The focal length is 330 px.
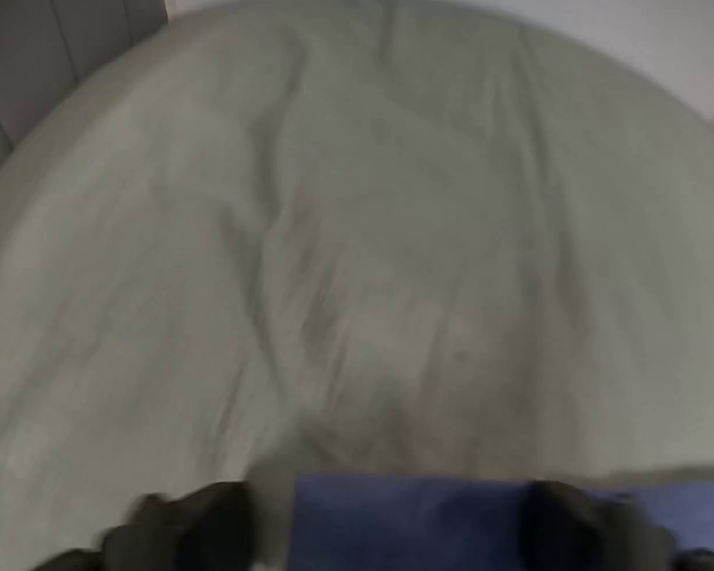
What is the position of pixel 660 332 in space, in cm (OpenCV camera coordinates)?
(15.4, 1.6, 11.9)

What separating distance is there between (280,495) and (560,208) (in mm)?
188

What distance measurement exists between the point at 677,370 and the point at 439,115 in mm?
206

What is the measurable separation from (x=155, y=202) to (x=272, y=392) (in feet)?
0.410

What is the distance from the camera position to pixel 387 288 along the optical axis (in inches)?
4.96

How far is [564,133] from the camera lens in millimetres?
207

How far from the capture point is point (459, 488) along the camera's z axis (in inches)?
3.54

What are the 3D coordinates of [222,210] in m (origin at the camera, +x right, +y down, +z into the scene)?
(-0.064, -0.037, 0.149)

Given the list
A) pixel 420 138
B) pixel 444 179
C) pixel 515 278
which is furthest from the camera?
pixel 420 138

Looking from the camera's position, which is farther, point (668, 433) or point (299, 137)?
point (299, 137)

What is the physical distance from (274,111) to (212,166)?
2.40 inches

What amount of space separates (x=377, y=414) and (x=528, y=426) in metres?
0.055

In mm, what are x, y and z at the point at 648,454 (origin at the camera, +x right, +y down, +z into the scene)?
(123, 65, 88)

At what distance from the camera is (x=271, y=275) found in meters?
0.129

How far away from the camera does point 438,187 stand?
0.159m

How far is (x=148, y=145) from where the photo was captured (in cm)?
18.6

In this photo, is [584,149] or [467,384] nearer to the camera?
[467,384]

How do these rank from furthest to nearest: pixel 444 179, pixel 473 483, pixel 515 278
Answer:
pixel 444 179 → pixel 515 278 → pixel 473 483

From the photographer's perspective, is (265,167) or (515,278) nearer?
(515,278)

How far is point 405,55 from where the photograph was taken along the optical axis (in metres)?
0.262

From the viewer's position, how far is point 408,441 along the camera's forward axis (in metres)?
0.096

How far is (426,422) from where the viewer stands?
9.9cm

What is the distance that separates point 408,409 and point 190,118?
23.3 cm
